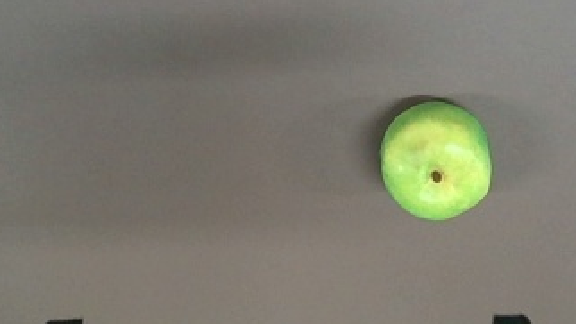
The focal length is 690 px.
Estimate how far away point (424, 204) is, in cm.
48.6
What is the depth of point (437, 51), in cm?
50.6
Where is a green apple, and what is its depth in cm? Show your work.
Pixel: (435, 147)
Opposite edges: (436, 101), (436, 219)
Size in the image = 219 - 101 = 118 px
Physical size ~ 8.4 cm
Depth = focal length * physical size / size in the image = 690 * 8.4 / 118 = 49.1 cm
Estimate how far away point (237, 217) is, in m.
0.572
